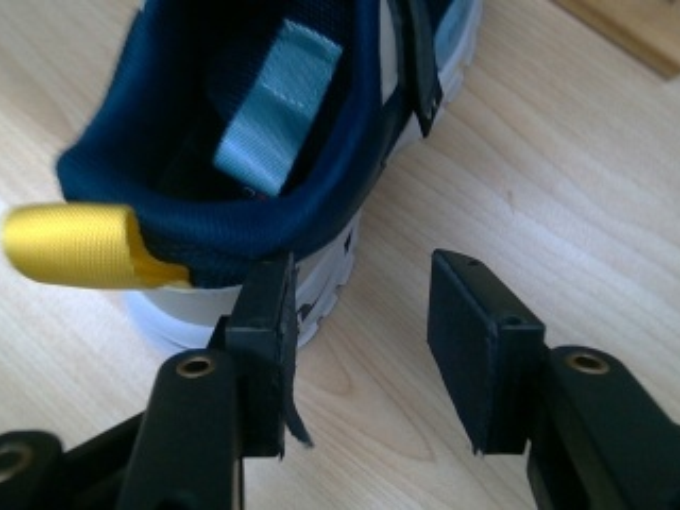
How far off is the sneaker seen at <226, 137> from whoever took this picture?
Answer: 120 mm
Camera distance of the spot at <11, 326>?
Answer: 182 mm
Would you say the spot at <43, 417> or the spot at <294, 30> is farther from the camera?
Answer: the spot at <43, 417>
